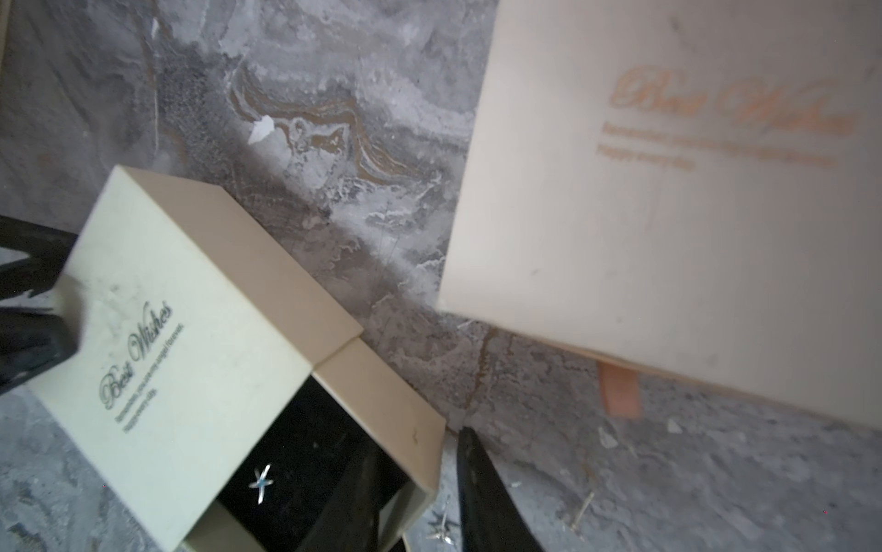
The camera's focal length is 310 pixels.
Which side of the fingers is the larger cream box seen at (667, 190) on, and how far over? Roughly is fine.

right 0.05 meters

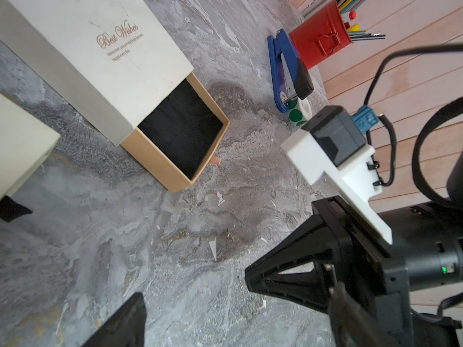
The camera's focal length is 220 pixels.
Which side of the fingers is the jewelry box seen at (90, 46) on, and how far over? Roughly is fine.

left 0.09 meters

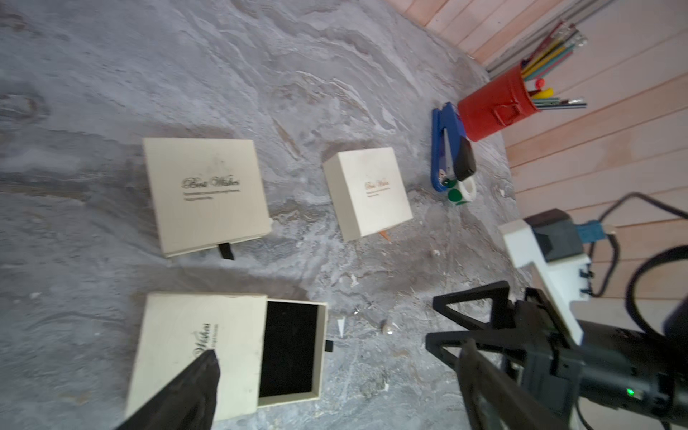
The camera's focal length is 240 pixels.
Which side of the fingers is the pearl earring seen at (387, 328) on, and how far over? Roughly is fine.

right 0.06 meters

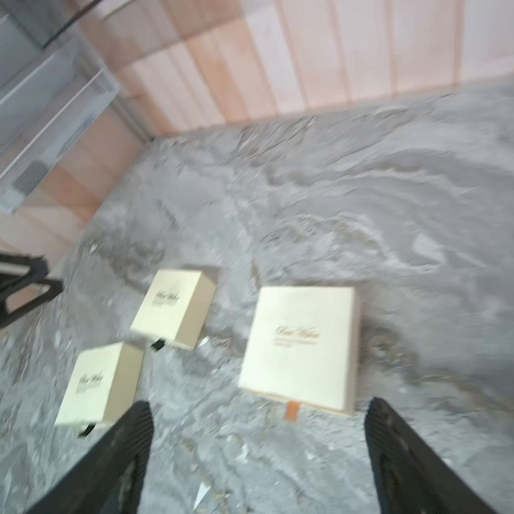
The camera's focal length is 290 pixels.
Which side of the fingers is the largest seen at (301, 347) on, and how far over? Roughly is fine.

right 0.03 meters

